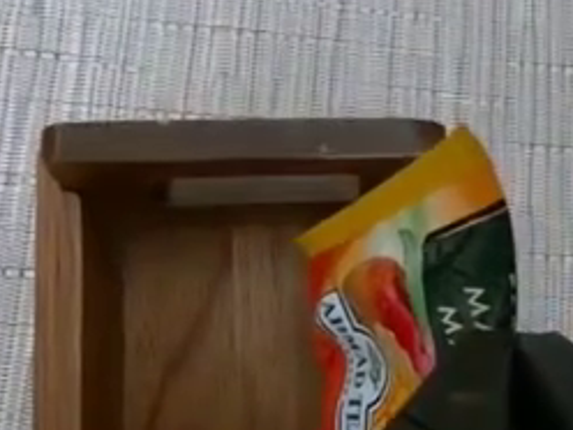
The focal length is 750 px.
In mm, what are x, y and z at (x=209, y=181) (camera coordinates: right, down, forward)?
(-14, -6, 152)

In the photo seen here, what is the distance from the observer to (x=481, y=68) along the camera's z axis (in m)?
0.204

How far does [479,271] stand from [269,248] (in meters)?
0.080

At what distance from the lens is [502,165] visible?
0.198 metres

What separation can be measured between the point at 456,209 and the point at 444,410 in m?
0.049

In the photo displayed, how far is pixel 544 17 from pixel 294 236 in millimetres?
97

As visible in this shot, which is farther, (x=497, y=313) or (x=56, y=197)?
(x=56, y=197)

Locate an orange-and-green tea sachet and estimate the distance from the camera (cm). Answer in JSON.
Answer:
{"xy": [396, 320], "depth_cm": 12.2}

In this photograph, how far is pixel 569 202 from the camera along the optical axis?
0.196 metres

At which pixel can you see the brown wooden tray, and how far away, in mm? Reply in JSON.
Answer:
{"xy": [72, 331], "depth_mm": 142}

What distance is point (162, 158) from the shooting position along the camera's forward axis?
0.432 ft

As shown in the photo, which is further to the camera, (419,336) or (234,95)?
(234,95)

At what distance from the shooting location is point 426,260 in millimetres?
119

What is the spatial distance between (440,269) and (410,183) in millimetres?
16

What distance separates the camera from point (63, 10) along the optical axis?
20.7 cm

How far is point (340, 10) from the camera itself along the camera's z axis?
0.207 metres

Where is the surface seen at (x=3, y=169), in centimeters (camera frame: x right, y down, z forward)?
(-6.7, -1.1, 19.9)

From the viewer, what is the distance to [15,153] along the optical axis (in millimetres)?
200

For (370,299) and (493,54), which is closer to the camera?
(370,299)
